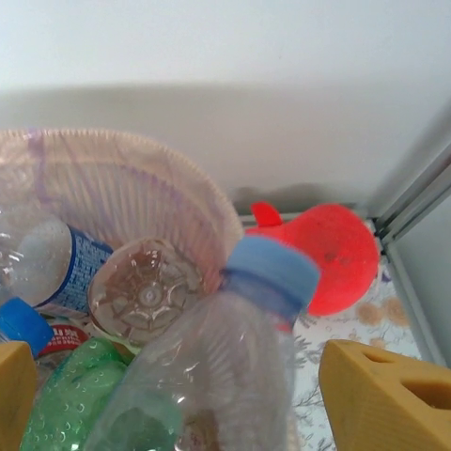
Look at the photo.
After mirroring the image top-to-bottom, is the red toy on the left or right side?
right
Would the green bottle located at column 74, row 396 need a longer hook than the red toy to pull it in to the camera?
no
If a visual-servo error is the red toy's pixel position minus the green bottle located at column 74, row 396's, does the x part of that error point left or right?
right
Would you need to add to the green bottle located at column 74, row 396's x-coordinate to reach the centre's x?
yes
